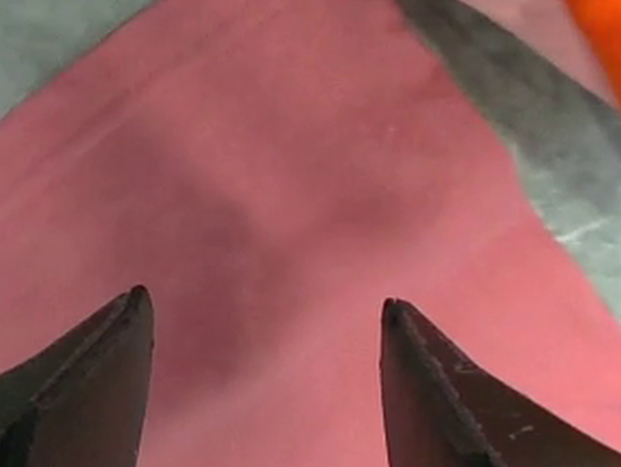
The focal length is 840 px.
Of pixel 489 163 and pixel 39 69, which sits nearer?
pixel 39 69

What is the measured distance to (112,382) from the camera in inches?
4.64

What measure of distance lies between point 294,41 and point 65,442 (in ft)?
0.48

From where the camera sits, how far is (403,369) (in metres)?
0.12

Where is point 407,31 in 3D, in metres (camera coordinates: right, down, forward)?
(0.027, -0.056, 0.230)

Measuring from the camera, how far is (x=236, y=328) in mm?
241

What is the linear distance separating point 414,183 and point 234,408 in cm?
8.5

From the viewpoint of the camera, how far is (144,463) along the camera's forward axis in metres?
0.24

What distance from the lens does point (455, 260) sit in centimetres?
26.3

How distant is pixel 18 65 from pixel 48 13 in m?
0.01

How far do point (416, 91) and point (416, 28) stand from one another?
17 mm

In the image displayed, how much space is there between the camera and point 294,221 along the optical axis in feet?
0.78

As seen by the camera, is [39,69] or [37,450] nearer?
[37,450]

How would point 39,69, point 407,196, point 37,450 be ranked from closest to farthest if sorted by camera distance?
point 37,450 → point 39,69 → point 407,196

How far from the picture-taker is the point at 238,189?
0.23m

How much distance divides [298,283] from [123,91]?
76mm

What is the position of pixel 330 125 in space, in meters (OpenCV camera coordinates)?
(0.005, -0.030, 0.230)

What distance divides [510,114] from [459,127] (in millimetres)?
19

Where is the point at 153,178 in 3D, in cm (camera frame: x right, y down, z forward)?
(-4.1, -1.4, 21.7)

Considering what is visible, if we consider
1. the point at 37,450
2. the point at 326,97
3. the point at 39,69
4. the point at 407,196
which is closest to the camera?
the point at 37,450

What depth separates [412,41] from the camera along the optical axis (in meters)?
0.23

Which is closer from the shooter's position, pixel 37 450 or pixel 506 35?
pixel 37 450

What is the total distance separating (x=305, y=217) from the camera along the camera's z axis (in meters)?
0.24
